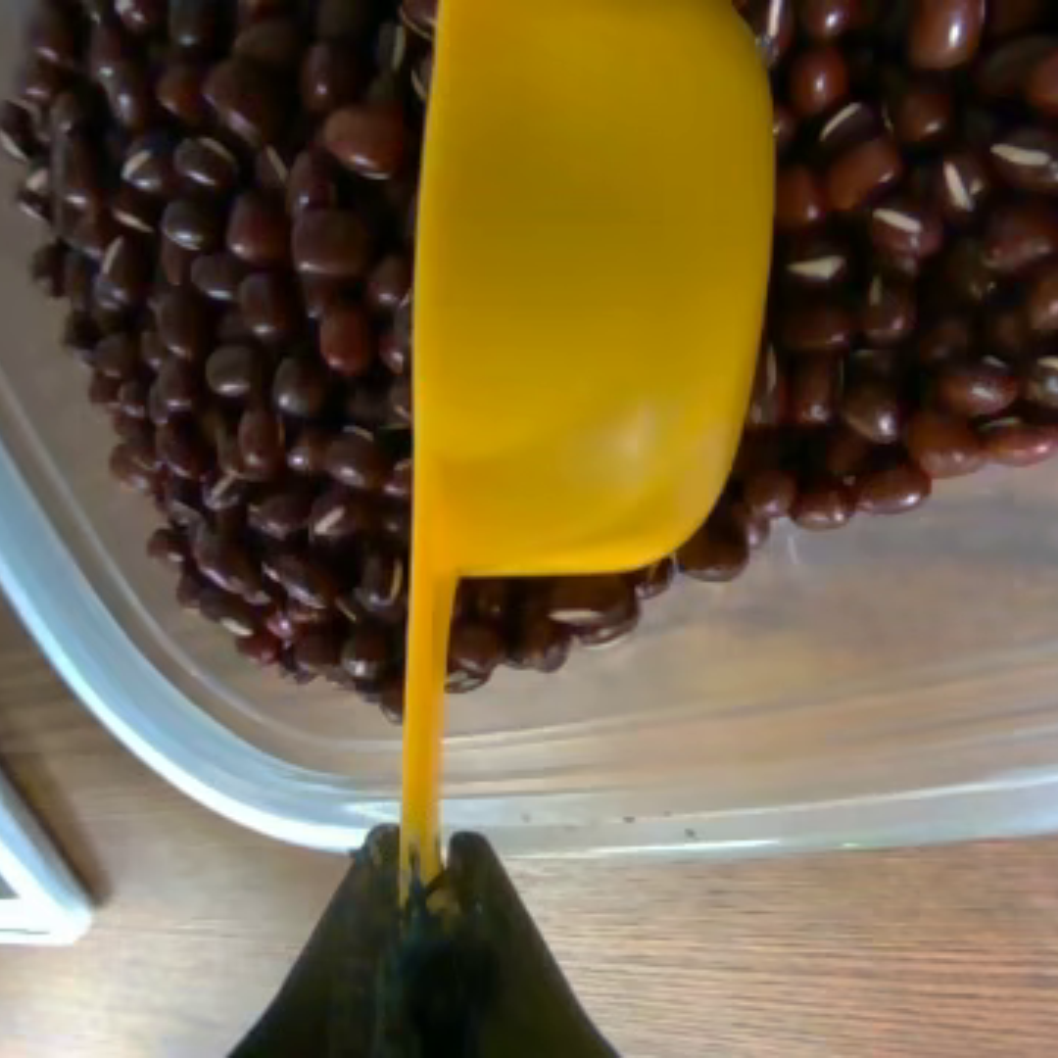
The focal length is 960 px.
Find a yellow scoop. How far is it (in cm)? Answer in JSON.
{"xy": [598, 133], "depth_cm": 8.2}
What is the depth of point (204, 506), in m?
0.116
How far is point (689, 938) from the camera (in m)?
0.192
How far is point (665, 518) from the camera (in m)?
0.090
